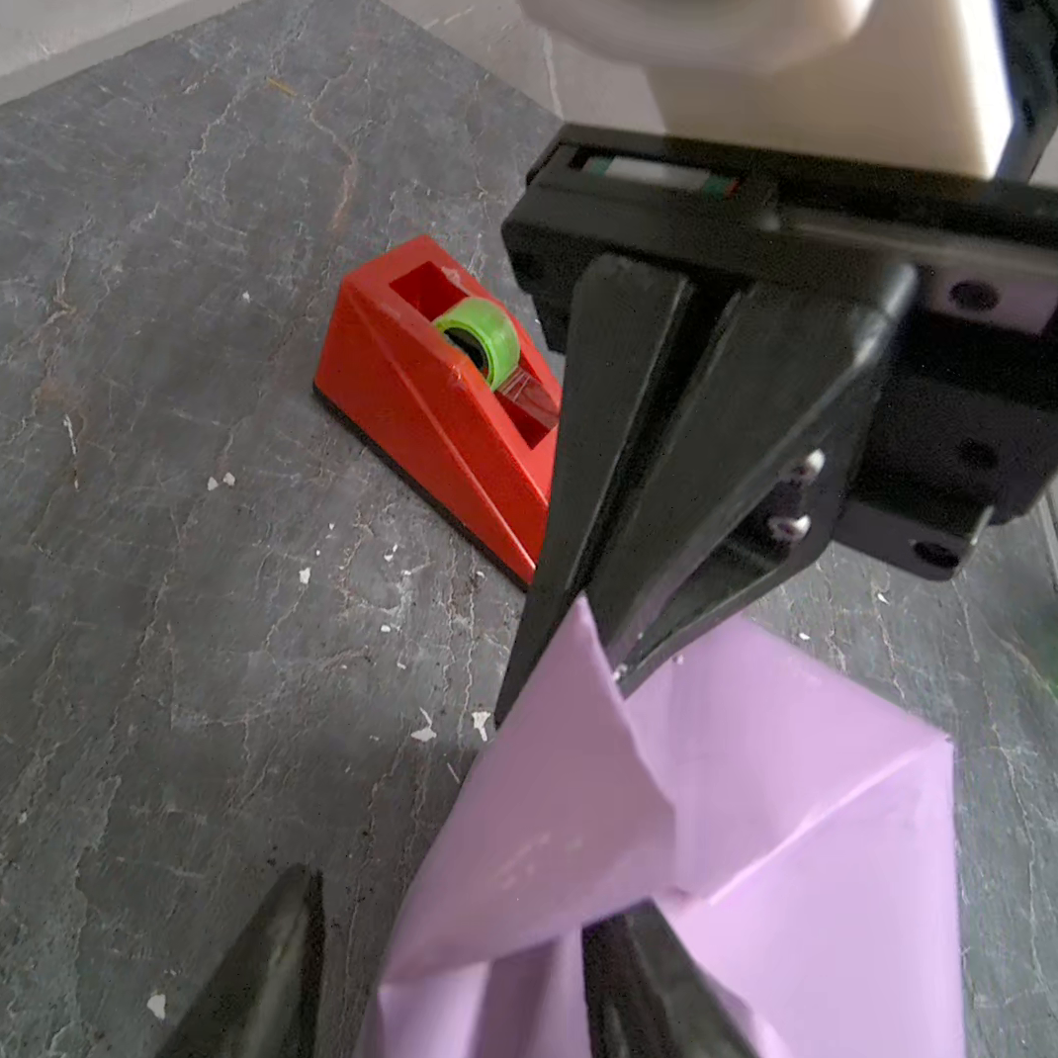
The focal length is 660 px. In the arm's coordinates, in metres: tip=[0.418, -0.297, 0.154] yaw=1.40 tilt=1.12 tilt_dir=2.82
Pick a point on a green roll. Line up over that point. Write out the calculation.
Green roll: at (472, 324)
Spot straight below the gripper: (447, 911)
Error right in the image ≈ 0.031 m
Error up in the image ≈ 0.205 m
Image right, in the arm's axes = (cos(yaw), sin(yaw)) = (cos(1.40), sin(1.40)) = (0.170, 0.985)
Image up, in the arm's axes = (-sin(yaw), cos(yaw)) = (-0.985, 0.170)
Move = error right · image right + error up · image up = 0.031 · (0.170, 0.985) + 0.205 · (-0.985, 0.170) = (-0.197, 0.065) m
New position = tip + move = (0.418, -0.297) + (-0.197, 0.065) = (0.221, -0.232) m
Length of the move = √((-0.197)² + 0.065²) = 0.207 m
Lined up before moving (within 0.02 m)? 0.207 ≥ 0.02, so no
